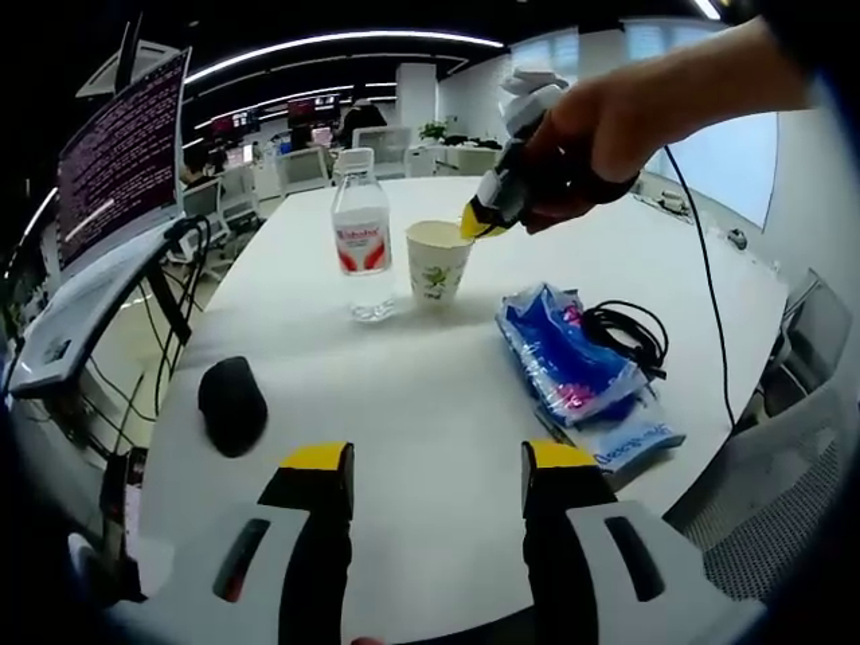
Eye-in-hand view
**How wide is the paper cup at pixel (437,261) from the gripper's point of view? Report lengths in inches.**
2.2 inches

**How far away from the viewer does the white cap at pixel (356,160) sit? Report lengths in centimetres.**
21.0 centimetres

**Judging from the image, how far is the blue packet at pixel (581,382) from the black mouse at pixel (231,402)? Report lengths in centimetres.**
28.4 centimetres

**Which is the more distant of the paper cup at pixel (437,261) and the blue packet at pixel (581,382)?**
the paper cup

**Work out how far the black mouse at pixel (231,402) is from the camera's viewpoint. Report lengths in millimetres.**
182 millimetres

